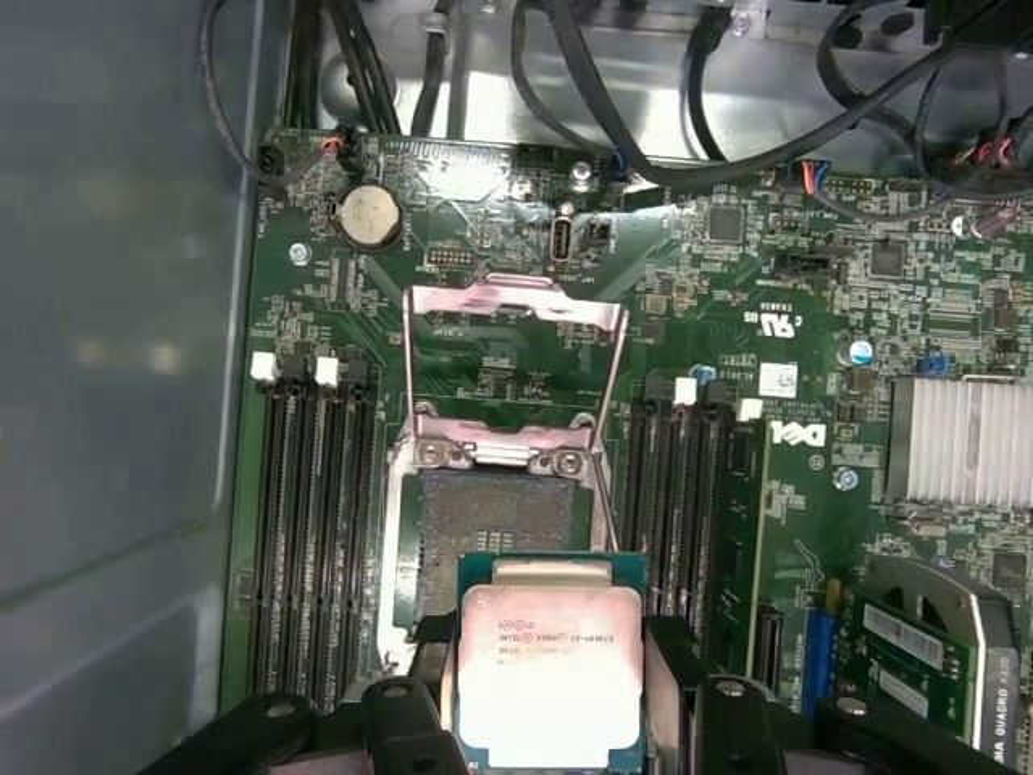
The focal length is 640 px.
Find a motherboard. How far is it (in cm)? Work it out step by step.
Pixel: (518, 347)
Edge pixels: (241, 419), (1020, 442)
Span in pixels = √((1020 - 241)² + (442 - 419)²) = 779 px
Real span ≈ 26.9 cm
Distance from the camera = focal length × real span / span in pixels = 640 × 26.9 / 779 = 22.1 cm
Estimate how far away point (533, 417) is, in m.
0.224
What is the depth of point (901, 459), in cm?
21.9
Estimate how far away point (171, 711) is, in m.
0.202
